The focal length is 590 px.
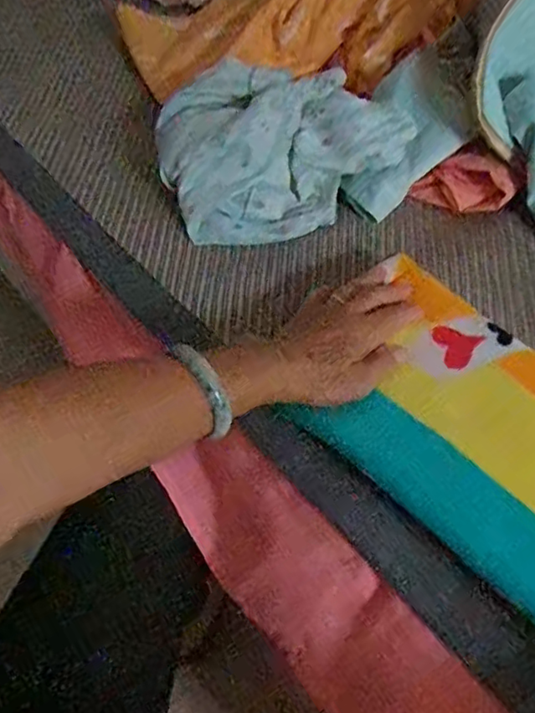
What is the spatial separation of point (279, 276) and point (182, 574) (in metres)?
0.308

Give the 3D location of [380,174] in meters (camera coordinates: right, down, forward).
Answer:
(0.113, -0.181, 0.594)

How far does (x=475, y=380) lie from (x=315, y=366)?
13.1 cm

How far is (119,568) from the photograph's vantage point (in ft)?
1.797

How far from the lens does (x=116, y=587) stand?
547 mm

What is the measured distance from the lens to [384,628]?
415mm

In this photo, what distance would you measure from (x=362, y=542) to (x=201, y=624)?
0.229 metres

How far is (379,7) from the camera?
0.711m

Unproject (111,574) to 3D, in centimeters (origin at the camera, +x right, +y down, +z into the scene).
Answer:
(-14.7, 20.5, 54.4)

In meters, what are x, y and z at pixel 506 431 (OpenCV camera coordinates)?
(0.178, 0.056, 0.433)

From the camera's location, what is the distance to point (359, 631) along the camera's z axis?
420mm

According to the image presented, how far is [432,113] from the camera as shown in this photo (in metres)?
0.604

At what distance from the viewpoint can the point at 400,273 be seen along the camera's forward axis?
526mm

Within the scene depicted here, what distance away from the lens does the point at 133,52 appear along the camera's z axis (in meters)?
0.800

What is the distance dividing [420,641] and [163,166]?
486 mm

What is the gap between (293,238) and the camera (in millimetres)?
593

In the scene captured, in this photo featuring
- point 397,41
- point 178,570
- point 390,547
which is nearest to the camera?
point 390,547

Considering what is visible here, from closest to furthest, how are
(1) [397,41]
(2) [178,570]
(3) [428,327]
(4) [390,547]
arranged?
(4) [390,547] < (3) [428,327] < (2) [178,570] < (1) [397,41]

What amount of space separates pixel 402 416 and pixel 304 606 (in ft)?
0.538

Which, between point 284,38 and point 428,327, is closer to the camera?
point 428,327

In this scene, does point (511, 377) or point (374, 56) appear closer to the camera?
point (511, 377)

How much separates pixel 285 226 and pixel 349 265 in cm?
7.6

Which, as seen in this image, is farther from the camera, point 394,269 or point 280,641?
point 394,269
